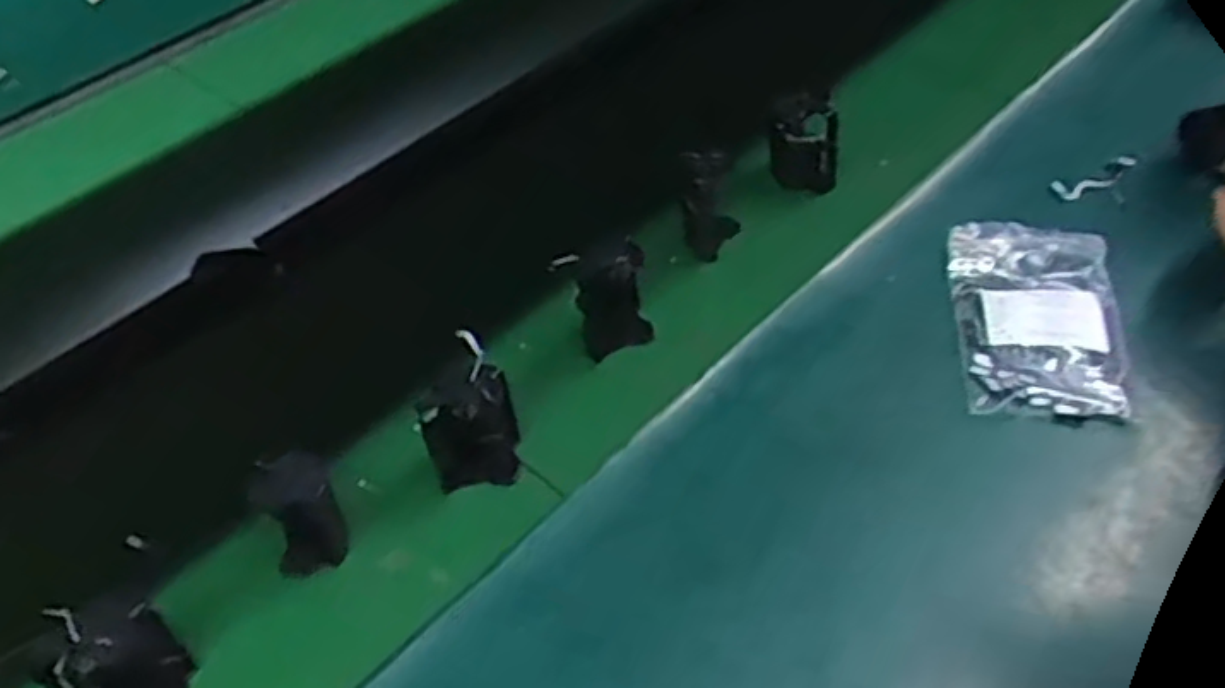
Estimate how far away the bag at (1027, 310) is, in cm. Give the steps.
Edges: (1037, 227), (1037, 416)
True span: about 11.6 cm
Apparent span = 416 - 227 = 189 px
Focal length: about 990 px
Depth = focal length * true span / apparent span = 990 * 11.6 / 189 = 60.8 cm
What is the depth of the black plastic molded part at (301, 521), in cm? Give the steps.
Edges: (280, 455), (318, 571)
True span: about 6.6 cm
Apparent span = sqrt((318 - 280)^2 + (571 - 455)^2) = 122 px
Depth = focal length * true span / apparent span = 990 * 6.6 / 122 = 53.6 cm
